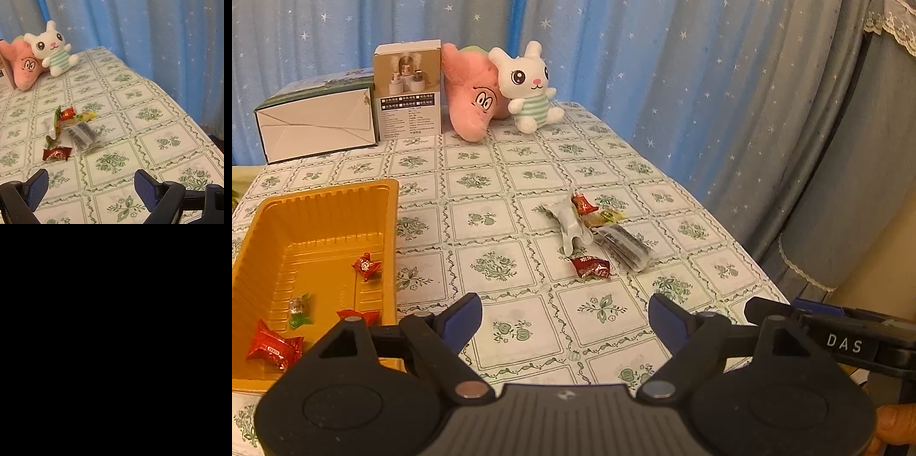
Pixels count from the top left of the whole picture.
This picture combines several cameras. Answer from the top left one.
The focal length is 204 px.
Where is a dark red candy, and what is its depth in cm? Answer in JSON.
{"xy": [57, 153], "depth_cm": 35.8}
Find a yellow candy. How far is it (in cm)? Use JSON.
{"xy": [87, 117], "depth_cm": 43.0}
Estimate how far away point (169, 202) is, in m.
0.074
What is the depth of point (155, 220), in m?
0.063
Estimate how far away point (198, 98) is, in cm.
104.8
